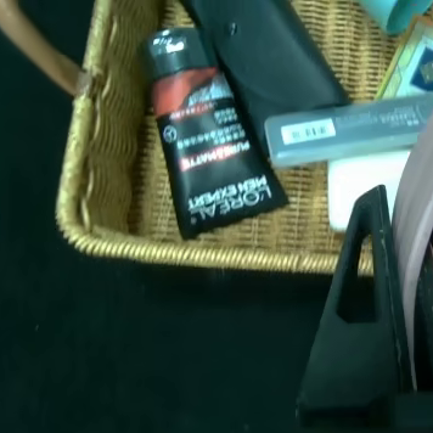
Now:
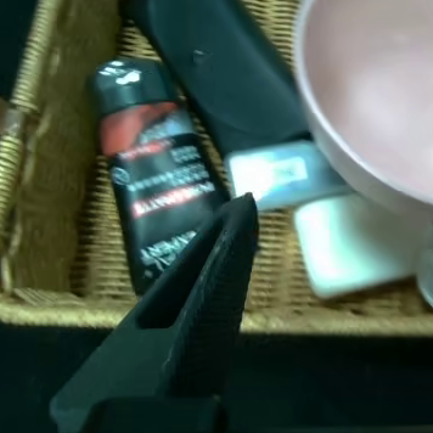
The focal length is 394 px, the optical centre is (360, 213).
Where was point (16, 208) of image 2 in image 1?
[88, 159]
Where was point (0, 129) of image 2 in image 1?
[75, 90]
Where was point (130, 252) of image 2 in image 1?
[178, 202]
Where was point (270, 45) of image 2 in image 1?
[298, 20]
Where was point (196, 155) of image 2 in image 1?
[234, 116]
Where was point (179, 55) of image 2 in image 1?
[215, 25]
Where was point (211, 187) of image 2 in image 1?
[247, 146]
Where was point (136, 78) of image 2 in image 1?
[183, 46]
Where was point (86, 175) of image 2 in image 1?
[137, 133]
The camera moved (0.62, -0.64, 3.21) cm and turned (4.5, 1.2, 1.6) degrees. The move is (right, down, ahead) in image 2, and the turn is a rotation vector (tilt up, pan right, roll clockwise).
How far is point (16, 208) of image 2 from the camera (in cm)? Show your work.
Same point in image 1: (88, 159)
Lens distortion: too large to triangulate
Depth: about 18.7 cm
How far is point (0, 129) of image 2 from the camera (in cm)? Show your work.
Same point in image 1: (75, 90)
Lens distortion: too large to triangulate
Depth: about 18.8 cm
